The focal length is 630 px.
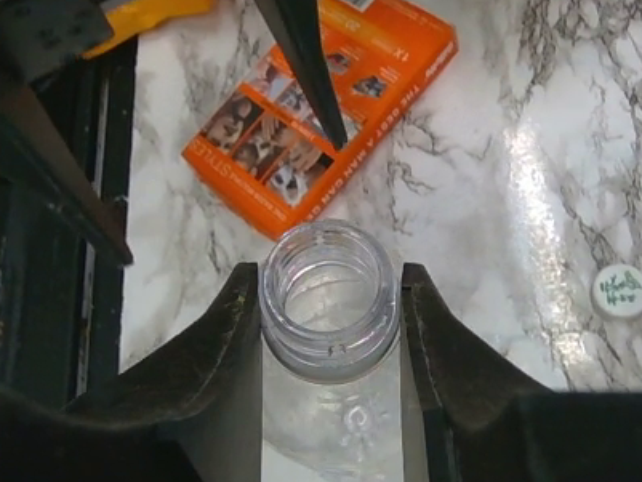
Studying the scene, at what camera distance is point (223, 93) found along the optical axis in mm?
462

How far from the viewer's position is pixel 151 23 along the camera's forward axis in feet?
1.60

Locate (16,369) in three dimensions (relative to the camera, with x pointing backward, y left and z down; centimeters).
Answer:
(-44.8, 20.7, 8.7)

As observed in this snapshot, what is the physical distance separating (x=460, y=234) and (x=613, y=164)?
3.92 inches

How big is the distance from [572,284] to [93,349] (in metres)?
0.31

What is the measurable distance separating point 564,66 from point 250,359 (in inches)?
13.87

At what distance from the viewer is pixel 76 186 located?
0.695 ft

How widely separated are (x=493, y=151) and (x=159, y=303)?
23.9cm

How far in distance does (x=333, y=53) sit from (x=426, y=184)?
10.8cm

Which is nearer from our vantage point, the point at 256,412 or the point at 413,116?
the point at 256,412

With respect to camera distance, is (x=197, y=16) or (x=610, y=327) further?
(x=197, y=16)

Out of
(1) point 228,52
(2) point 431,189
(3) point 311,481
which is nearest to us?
(3) point 311,481

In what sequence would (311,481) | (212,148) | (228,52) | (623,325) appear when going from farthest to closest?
1. (228,52)
2. (212,148)
3. (311,481)
4. (623,325)

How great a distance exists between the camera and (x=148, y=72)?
491 millimetres

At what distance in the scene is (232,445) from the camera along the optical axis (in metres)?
0.09

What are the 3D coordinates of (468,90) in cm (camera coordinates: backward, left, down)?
(-40.1, -9.6, -9.8)

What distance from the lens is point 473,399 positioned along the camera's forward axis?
7.3 centimetres

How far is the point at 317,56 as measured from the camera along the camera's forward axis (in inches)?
8.26

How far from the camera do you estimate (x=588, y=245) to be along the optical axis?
0.35m

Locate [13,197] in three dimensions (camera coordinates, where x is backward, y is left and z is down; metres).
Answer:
(-0.491, 0.233, -0.034)

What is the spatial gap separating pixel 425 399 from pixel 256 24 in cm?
44.1

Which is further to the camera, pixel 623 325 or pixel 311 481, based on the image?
pixel 311 481

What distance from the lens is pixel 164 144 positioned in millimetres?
465
